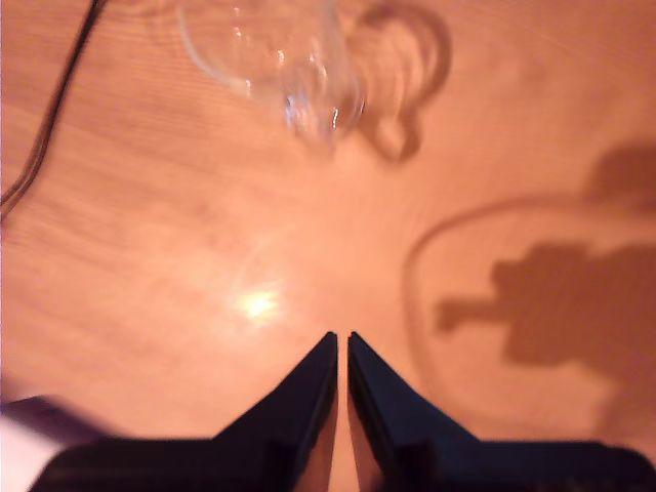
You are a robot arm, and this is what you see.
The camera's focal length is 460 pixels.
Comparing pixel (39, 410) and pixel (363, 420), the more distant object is pixel (39, 410).
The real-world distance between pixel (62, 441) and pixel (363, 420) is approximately 30.6 centimetres.
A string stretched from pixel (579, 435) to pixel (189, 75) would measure 32.3 centimetres.
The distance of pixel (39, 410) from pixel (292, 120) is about 26.4 centimetres.
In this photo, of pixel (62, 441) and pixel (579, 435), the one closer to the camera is pixel (579, 435).
